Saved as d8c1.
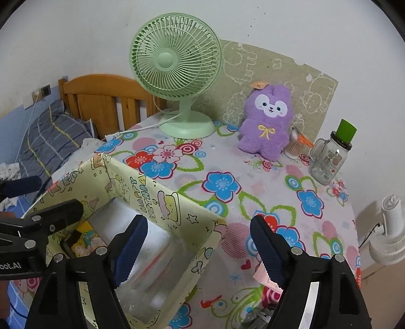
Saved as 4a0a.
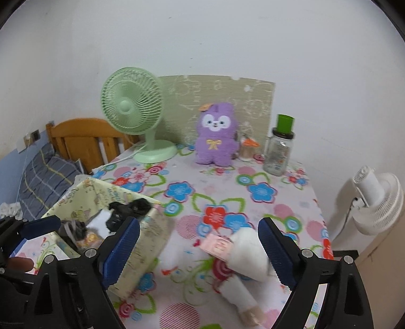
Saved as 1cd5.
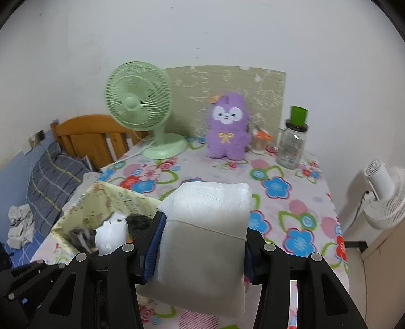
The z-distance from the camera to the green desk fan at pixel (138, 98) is 15 inches.
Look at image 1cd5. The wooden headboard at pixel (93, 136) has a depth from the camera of 31 inches.
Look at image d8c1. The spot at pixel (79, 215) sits 4 inches from the camera.
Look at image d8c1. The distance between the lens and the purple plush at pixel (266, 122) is 15 inches.
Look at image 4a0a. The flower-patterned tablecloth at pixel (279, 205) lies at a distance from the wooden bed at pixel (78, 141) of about 44 inches.
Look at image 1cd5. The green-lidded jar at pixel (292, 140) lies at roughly 16 inches from the camera.
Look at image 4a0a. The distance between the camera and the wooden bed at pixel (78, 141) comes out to 32 inches.
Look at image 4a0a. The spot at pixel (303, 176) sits 19 inches from the camera.
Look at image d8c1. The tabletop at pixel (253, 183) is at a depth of 13 inches.
